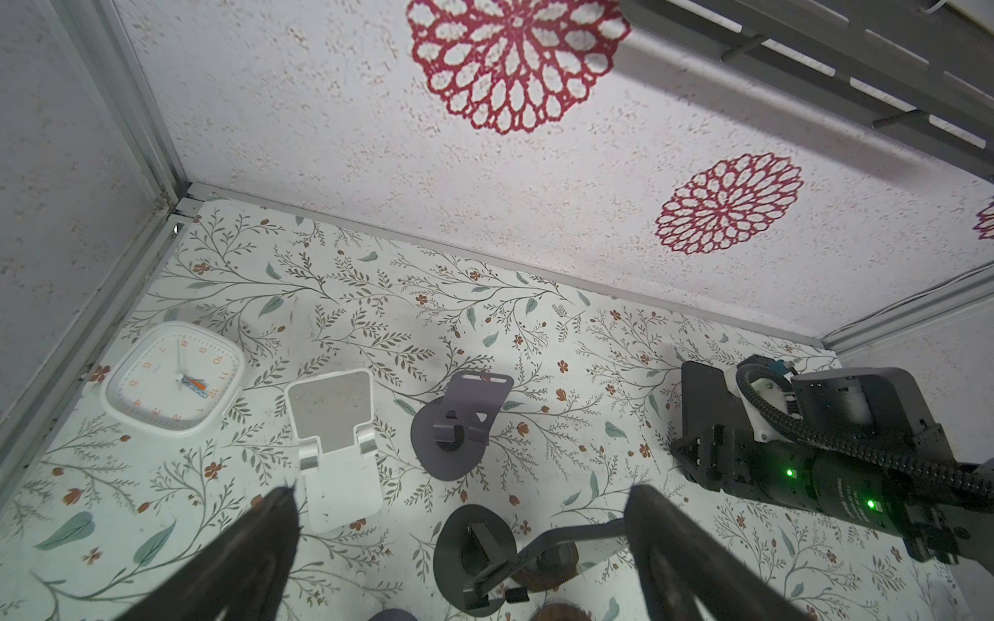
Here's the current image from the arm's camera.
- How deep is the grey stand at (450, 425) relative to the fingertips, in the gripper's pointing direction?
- 7.4 inches
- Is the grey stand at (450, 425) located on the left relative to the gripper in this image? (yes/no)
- yes
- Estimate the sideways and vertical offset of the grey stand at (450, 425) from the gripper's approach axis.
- left 0.9 inches; down 6.2 inches
